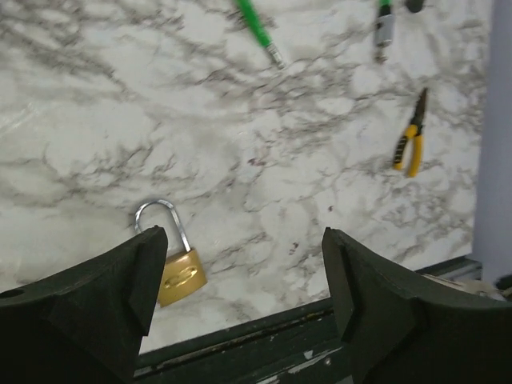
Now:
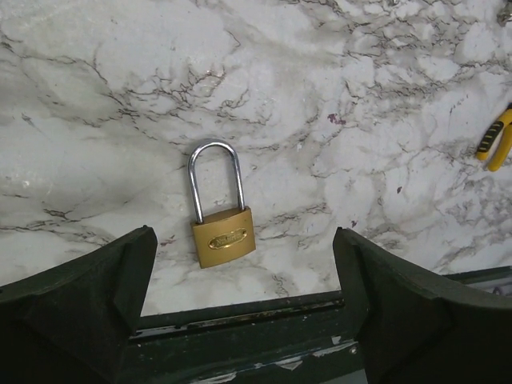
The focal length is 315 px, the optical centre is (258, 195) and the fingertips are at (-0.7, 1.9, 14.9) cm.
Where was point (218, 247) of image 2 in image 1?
[172, 286]
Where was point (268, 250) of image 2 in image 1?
[221, 281]
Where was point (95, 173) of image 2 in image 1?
[56, 243]
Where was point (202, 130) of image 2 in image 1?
[142, 193]
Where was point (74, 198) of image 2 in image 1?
[41, 267]
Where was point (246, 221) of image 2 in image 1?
[193, 259]
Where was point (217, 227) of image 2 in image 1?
[169, 269]
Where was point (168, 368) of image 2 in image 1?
out of view
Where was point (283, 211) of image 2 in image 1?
[227, 246]
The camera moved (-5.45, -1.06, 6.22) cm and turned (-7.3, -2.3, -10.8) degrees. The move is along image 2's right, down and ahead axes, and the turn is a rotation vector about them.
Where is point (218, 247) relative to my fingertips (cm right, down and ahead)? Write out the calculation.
Match in image 1: (172, 286)
Lens distortion: small
With the camera's turn undone = (172, 286) rotated by (7.3, 2.3, 10.8) degrees = (176, 228)
Parallax in x = 176 − 218 = -42 px
Pixels from centre = 176 − 258 = -82 px
Depth = (focal length × move right − pixels from centre × move ahead) / parallax = (315 × (-5.45) − (-82) × 6.22) / (-42) = (-1716.75 − (-510.04)) / (-42) = -1206.71 / (-42) = 28.7 cm
Right of the camera = (x − centre x) × depth / focal length = (218 − 258) × 28.7 / 315 = -3.6 cm
Down from the camera = (y − centre y) × depth / focal length = (247 − 195) × 28.7 / 315 = 4.7 cm
From the fingertips = (right, down, depth) − fingertips = (-3.6, 4.7, 28.7) − (-0.7, 1.9, 14.9) = (-2.9, 2.8, 13.8) cm
Would the fingertips close on that exact spot? no
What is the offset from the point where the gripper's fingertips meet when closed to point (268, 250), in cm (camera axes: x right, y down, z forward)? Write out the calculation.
Match in image 1: (221, 281)
Lens distortion: small
With the camera's turn undone = (221, 281) rotated by (7.3, 2.3, 10.8) degrees = (223, 232)
Parallax in x = 223 − 268 = -45 px
Pixels from centre = 223 − 258 = -35 px
Depth = (focal length × move right − pixels from centre × move ahead) / parallax = (315 × (-5.45) − (-35) × 6.22) / (-45) = (-1716.75 − (-217.7)) / (-45) = -1499.05 / (-45) = 33.3 cm
Right of the camera = (x − centre x) × depth / focal length = (268 − 258) × 33.3 / 315 = 1.1 cm
Down from the camera = (y − centre y) × depth / focal length = (250 − 195) × 33.3 / 315 = 5.8 cm
From the fingertips = (right, down, depth) − fingertips = (1.1, 5.8, 33.3) − (-0.7, 1.9, 14.9) = (1.8, 3.9, 18.4) cm
Would the fingertips close on that exact spot? no
